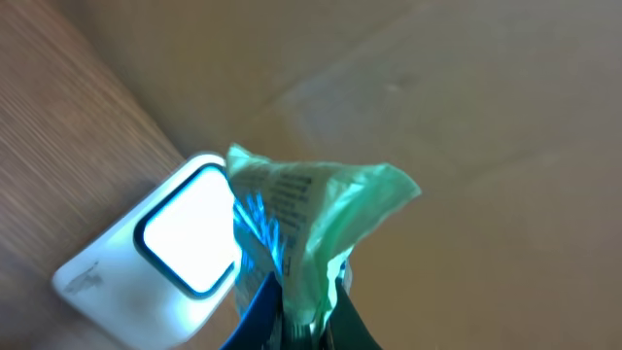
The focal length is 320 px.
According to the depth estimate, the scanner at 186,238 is 21.7 cm from the camera.
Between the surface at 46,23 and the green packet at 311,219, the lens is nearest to the green packet at 311,219.
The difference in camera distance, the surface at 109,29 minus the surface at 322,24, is 6.4 cm.
